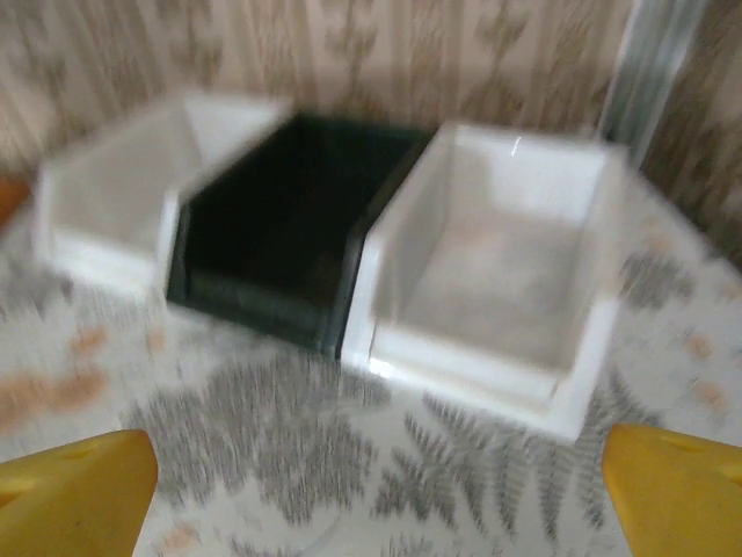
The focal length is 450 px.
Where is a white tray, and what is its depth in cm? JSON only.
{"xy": [485, 304], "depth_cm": 30.2}
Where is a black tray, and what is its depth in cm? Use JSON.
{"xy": [267, 252], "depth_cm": 34.7}
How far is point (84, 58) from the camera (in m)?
0.40
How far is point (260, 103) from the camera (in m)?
0.37
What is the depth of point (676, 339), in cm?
27.5
